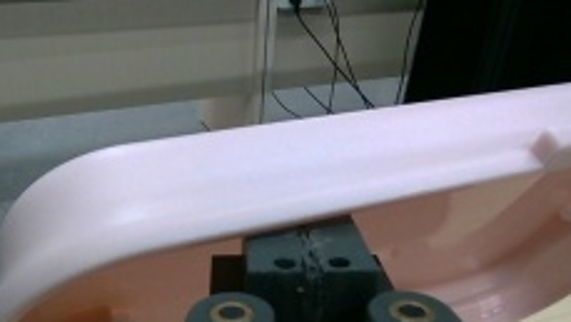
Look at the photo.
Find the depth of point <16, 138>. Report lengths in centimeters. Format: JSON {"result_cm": 207.2}
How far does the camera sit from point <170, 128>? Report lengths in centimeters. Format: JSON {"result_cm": 224.0}
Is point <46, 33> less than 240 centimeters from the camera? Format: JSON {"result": true}
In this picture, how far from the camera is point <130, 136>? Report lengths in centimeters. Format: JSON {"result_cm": 215.0}
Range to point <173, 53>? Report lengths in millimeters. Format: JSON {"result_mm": 1542}
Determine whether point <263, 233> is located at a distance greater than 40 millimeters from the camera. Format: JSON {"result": true}
